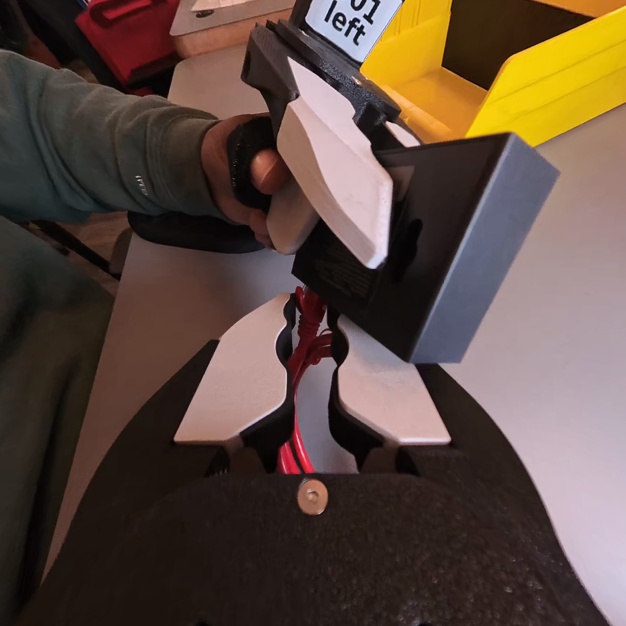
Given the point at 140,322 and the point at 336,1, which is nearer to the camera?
the point at 336,1

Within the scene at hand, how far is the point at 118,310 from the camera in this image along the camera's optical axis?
24.8 centimetres

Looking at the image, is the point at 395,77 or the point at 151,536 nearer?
the point at 151,536

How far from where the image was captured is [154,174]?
0.22m

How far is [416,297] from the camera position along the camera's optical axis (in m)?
0.07

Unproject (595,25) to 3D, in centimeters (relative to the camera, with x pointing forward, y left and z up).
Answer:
(16.8, -18.0, 18.3)

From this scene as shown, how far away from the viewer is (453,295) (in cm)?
6.4

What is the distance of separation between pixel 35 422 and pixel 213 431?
21.6cm

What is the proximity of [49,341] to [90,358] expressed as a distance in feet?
0.10

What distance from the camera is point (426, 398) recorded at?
0.07 metres

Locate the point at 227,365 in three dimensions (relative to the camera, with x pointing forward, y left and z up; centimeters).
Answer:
(8.4, 2.7, -1.7)

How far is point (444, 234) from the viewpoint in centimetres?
6.2

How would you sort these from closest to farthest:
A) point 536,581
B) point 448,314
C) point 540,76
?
1. point 536,581
2. point 448,314
3. point 540,76

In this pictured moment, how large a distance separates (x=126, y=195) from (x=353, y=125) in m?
0.26

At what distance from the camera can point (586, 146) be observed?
0.26 metres

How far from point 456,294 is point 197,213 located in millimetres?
238

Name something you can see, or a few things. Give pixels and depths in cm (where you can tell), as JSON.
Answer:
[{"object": "green sleeve", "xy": [84, 152], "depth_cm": 23.3}, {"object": "red cord", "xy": [310, 325]}, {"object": "yellow bin", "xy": [528, 84], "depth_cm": 18.4}]

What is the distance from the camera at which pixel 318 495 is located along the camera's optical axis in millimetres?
51
